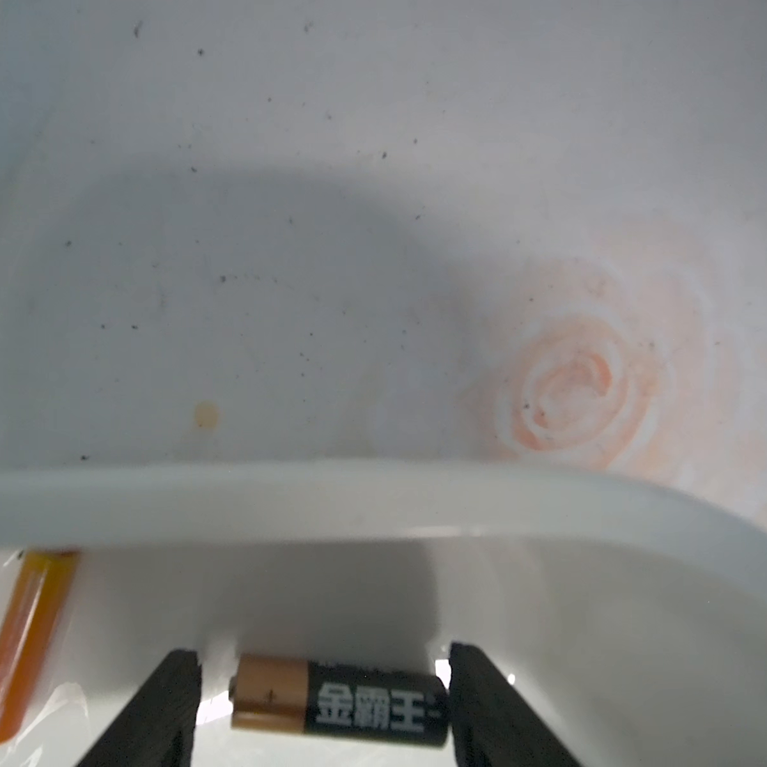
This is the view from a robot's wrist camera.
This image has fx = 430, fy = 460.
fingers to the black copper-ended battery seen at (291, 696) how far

11 mm.

